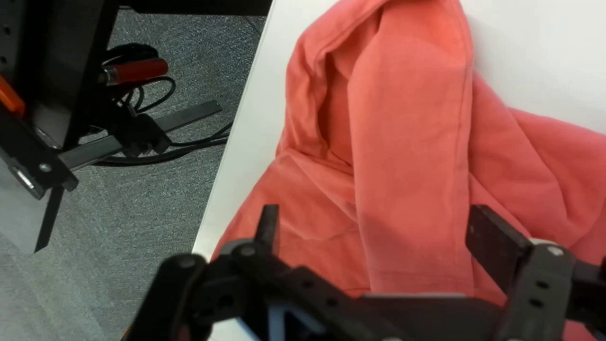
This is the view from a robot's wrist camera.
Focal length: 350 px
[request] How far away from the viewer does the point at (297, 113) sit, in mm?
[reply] 240
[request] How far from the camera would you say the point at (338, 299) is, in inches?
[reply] 3.4
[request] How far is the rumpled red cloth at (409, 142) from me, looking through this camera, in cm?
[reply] 21.6
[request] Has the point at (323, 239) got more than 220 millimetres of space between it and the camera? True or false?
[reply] True.
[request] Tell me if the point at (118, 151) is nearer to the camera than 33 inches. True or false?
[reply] True.
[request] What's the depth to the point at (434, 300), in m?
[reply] 0.095
